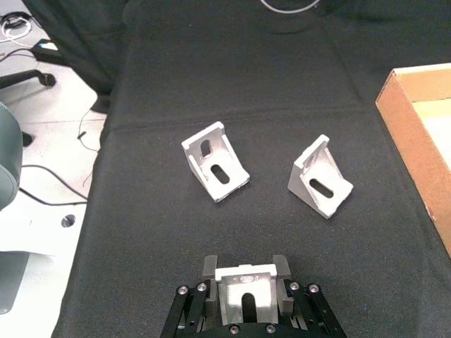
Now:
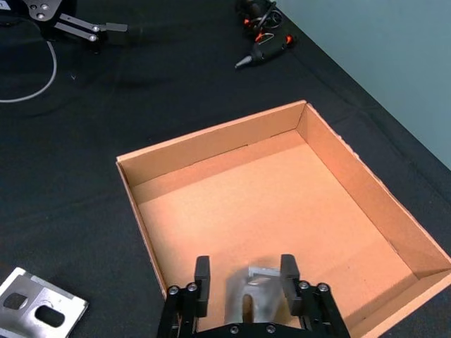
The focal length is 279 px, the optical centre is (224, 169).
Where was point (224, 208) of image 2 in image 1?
out of view
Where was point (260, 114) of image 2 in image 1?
out of view
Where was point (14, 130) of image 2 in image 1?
[269, 42]
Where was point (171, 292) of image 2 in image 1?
on the gripper
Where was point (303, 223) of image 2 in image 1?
out of view
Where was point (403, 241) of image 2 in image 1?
out of view
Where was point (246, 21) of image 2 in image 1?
out of view
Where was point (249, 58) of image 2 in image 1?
out of view
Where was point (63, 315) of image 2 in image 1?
[330, 191]
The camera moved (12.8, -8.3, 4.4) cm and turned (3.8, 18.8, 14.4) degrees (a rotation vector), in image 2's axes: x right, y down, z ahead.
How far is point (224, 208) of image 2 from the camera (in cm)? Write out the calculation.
Same point in image 1: out of view, so can't triangulate
Depth by eye ~ 25.8 cm
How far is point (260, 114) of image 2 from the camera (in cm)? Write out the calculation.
Same point in image 1: out of view, so can't triangulate
Depth by eye ~ 27.9 cm
